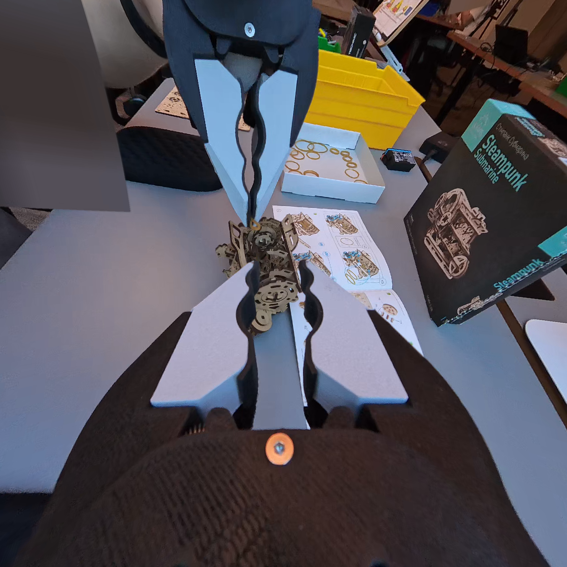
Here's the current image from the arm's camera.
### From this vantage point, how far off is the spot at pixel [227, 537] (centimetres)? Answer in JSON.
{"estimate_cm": 3.9}

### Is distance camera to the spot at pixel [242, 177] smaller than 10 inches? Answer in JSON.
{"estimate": true}

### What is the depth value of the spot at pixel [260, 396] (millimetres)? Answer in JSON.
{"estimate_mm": 211}

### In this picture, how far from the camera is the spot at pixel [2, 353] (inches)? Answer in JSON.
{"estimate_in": 7.7}

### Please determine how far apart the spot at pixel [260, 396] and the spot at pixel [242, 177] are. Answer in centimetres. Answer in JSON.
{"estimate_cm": 18.1}

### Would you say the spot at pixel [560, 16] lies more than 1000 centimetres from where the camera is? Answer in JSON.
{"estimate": false}

